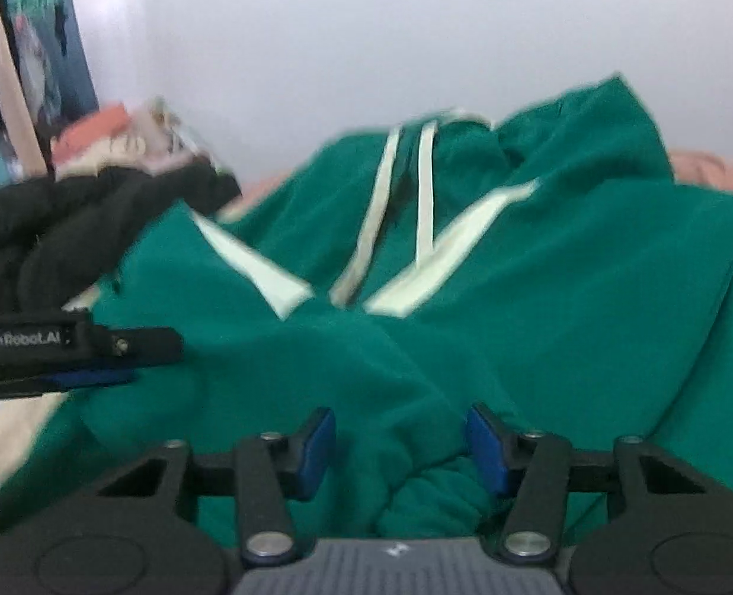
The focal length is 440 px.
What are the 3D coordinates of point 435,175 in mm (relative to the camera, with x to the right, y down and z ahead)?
(59, -108, 377)

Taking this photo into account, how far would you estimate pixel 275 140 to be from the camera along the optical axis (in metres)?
1.616

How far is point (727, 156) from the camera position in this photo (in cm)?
108.3

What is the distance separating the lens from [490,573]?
4.9cm

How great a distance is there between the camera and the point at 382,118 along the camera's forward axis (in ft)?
4.771

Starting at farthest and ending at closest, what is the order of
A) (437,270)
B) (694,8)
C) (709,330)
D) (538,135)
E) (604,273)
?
1. (694,8)
2. (538,135)
3. (437,270)
4. (604,273)
5. (709,330)

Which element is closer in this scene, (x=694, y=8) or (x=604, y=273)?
(x=604, y=273)

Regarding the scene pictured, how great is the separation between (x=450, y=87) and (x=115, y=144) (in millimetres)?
1311

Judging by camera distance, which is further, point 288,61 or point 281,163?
point 281,163

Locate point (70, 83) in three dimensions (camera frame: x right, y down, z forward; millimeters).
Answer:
(-1376, -997, 1516)

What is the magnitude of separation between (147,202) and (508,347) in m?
0.468

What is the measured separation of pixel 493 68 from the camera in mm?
1245

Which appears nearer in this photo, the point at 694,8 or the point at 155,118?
the point at 694,8

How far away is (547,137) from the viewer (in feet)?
1.109

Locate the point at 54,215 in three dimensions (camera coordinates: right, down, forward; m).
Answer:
(-0.503, -0.137, 0.572)

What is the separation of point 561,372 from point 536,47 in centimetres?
134.0

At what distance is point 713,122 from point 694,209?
4.442ft

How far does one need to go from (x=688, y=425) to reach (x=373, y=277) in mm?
234

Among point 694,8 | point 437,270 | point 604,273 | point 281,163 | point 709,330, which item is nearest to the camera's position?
point 709,330

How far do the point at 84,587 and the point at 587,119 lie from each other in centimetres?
37.4

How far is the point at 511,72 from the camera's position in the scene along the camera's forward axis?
123.4 centimetres

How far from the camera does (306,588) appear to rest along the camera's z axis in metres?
0.049

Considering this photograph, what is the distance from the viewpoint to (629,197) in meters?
0.256
